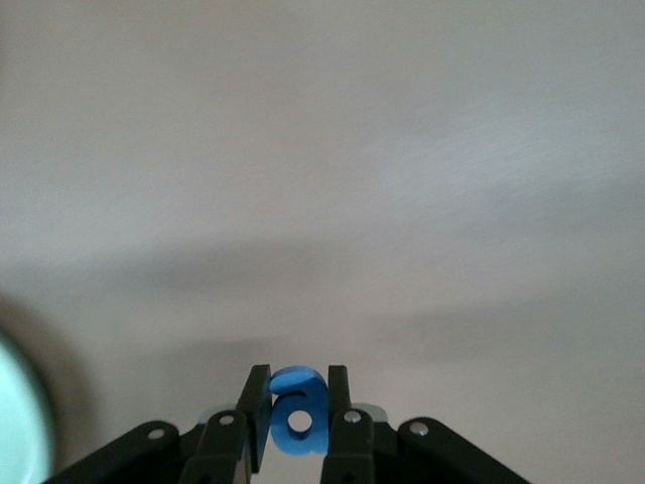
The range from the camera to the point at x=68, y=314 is ten inches.
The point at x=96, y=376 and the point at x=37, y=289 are three inches apart.
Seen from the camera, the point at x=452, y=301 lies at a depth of ten inches.
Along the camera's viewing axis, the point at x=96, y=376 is ten inches out.
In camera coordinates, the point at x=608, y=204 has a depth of nine inches.
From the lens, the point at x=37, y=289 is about ten inches away.
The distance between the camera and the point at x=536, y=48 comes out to nine inches.
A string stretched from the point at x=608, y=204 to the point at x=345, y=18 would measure eight inches.
